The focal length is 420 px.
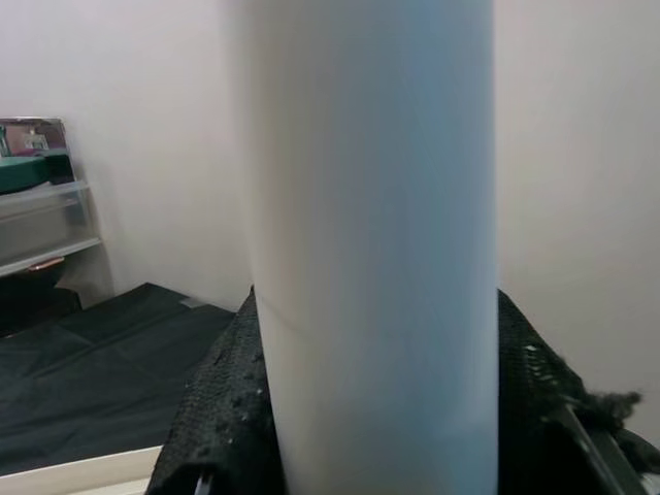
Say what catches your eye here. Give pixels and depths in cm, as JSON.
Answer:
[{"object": "leg", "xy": [372, 257], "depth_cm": 6.0}]

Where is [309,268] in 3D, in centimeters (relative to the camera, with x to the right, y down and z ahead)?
(-0.3, 0.4, 6.1)

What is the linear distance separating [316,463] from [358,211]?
3.6 cm

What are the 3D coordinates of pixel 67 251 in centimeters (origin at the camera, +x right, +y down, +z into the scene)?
(-54.2, 1.6, 84.5)

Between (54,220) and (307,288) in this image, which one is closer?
(307,288)

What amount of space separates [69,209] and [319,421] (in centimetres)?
96.1

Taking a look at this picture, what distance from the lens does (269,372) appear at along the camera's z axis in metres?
0.062

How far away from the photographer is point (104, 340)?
84.1 centimetres

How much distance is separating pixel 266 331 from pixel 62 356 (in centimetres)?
93.3

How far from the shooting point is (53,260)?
2.766 ft

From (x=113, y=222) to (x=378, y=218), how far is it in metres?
0.934

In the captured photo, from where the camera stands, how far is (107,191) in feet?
2.787

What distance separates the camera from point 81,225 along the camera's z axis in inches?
34.24

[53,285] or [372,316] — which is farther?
[53,285]

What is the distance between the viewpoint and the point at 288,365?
5.9cm

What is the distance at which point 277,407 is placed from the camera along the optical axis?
0.198 feet

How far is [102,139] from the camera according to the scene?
32.35 inches

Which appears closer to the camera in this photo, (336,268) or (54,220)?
(336,268)
